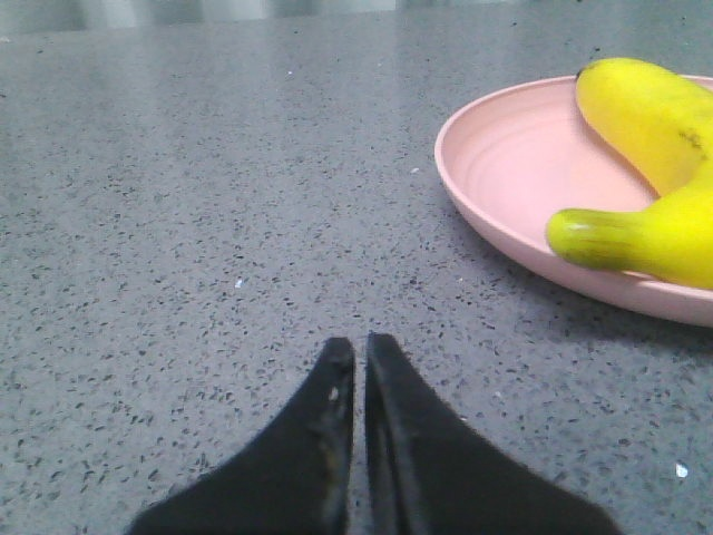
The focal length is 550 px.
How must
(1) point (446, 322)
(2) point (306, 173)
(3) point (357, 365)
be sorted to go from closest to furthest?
(3) point (357, 365)
(1) point (446, 322)
(2) point (306, 173)

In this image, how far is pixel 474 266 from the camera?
8.74 inches

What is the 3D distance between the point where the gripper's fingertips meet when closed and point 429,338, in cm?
7.8

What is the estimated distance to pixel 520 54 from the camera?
1.541 feet

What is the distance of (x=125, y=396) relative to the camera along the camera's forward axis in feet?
0.57

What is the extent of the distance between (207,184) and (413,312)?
0.15 m

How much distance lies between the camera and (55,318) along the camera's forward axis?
206 mm

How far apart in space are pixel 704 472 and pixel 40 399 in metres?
0.19

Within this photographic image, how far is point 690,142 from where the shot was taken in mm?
211

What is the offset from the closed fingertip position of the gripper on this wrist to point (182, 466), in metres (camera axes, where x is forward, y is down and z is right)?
(0.036, 0.028, -0.048)

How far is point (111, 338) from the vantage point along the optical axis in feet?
0.64

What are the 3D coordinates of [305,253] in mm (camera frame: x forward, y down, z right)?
(235, 4, -22)

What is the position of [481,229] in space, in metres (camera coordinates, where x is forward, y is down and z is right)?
(0.211, -0.006, 0.048)

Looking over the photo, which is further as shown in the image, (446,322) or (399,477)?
(446,322)

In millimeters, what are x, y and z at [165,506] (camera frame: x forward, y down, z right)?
(55, 26, -19)

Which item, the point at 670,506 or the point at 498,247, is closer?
the point at 670,506

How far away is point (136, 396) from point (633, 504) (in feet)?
0.47

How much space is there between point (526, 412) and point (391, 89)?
296 millimetres

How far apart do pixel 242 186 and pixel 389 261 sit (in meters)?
0.10

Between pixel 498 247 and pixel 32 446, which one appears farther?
pixel 498 247

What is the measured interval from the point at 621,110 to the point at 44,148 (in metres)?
0.32

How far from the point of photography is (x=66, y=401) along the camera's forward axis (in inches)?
6.82

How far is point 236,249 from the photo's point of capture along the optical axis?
240mm

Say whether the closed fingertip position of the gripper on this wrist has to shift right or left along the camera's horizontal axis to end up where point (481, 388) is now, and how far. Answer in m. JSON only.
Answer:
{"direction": "right", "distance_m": 0.039}

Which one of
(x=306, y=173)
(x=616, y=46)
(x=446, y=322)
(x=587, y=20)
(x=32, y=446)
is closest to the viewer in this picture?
(x=32, y=446)

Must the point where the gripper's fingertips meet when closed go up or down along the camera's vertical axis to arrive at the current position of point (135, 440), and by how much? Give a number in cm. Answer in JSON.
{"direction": "down", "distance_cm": 2.3}

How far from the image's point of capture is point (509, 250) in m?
0.20
